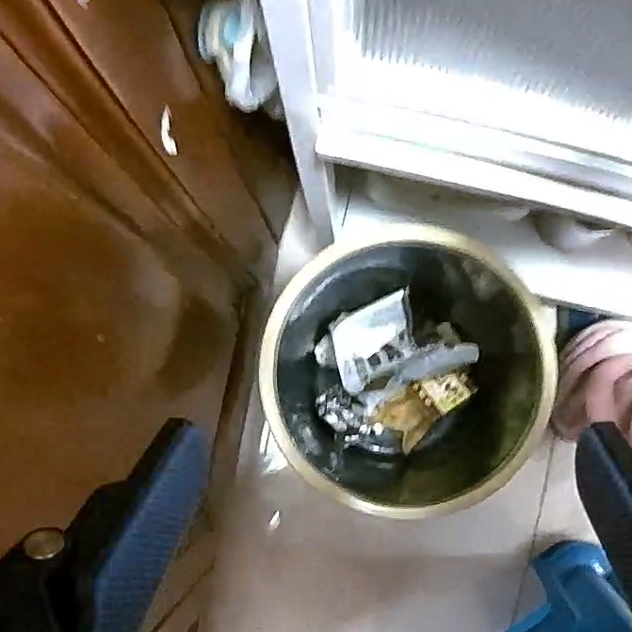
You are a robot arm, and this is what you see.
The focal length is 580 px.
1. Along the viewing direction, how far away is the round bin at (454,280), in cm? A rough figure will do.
54 cm.
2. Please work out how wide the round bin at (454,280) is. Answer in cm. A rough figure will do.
23 cm.
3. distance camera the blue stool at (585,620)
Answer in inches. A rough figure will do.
19 in.
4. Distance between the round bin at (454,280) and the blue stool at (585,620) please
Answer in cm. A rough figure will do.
38 cm.
